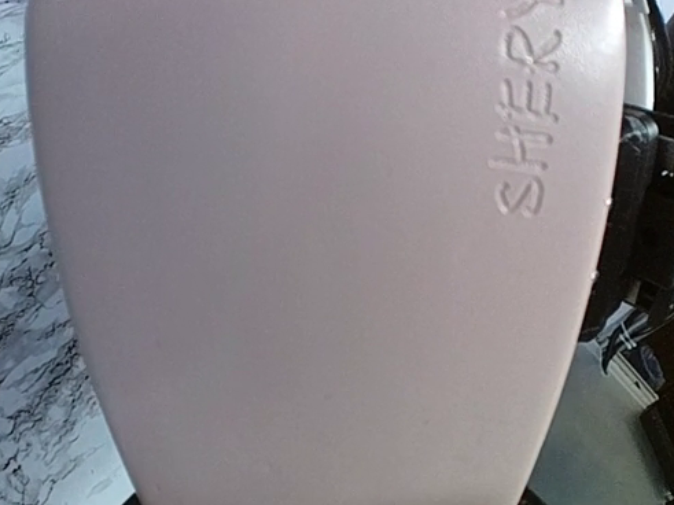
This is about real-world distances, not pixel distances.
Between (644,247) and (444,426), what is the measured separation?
104 millimetres

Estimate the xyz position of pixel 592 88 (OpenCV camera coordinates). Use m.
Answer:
(0.030, -0.019, 0.046)

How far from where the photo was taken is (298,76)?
0.05 m

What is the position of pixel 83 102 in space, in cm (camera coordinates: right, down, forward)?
(-2.9, -1.7, 4.5)

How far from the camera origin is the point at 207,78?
4.6 cm

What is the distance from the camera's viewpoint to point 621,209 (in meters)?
0.11

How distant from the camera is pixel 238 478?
0.06 m

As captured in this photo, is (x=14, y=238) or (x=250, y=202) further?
(x=14, y=238)

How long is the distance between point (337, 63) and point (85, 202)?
0.108ft

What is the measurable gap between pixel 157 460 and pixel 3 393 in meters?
0.26

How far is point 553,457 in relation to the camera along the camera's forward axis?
0.47 metres

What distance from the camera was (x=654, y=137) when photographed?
0.10 m

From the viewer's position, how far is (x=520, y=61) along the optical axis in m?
0.05

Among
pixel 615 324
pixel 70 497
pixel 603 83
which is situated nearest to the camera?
pixel 603 83

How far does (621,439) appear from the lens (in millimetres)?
569

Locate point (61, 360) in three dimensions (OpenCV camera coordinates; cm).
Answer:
(-18.5, 7.2, 26.9)

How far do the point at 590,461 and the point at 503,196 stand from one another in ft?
2.01

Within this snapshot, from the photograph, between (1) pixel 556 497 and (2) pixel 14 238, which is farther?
(1) pixel 556 497

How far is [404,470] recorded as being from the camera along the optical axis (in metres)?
0.06

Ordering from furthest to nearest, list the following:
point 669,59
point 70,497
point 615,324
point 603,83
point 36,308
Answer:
point 615,324 > point 36,308 > point 70,497 > point 669,59 > point 603,83

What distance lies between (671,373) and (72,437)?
3.50 meters
